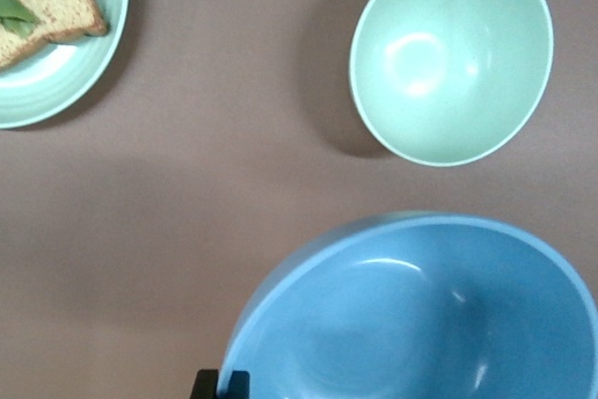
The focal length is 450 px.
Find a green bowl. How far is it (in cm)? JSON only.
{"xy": [451, 52], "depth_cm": 33.1}
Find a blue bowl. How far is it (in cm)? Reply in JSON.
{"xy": [434, 339], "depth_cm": 19.4}
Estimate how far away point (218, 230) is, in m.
0.366
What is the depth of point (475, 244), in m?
0.164
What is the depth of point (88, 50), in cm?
31.8
